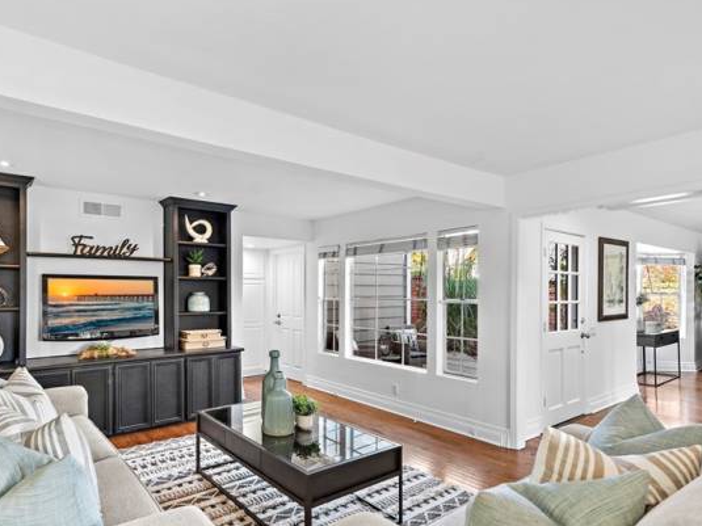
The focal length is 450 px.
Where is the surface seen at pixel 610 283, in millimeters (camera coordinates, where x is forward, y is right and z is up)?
(5513, 2849, -259)

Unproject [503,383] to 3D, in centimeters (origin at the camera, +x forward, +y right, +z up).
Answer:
(405, 128, -105)

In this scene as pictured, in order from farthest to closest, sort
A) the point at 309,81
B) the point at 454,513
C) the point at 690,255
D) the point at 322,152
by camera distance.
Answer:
the point at 690,255 > the point at 322,152 > the point at 309,81 > the point at 454,513

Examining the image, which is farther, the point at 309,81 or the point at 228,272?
the point at 228,272

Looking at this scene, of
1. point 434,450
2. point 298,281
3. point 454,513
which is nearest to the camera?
point 454,513

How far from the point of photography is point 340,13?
1.68 metres

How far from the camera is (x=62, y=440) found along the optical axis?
1493 millimetres

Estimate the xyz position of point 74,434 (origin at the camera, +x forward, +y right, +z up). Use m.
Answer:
(1.62, -1.11, -0.69)

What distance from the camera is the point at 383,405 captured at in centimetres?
498

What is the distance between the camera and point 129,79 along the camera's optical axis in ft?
6.36

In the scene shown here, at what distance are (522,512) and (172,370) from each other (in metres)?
3.78

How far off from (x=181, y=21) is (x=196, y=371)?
3449mm

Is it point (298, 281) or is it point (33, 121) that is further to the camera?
point (298, 281)

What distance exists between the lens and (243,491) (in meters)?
2.72

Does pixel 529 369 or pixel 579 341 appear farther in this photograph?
pixel 579 341

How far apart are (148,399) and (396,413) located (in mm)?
2554

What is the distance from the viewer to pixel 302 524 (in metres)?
2.39

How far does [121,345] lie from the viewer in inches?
167

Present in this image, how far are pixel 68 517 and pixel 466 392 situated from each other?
12.1 ft

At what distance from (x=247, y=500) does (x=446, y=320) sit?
2687 mm

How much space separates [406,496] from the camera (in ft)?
9.27

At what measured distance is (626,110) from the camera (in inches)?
109

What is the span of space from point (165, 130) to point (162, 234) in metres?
2.78
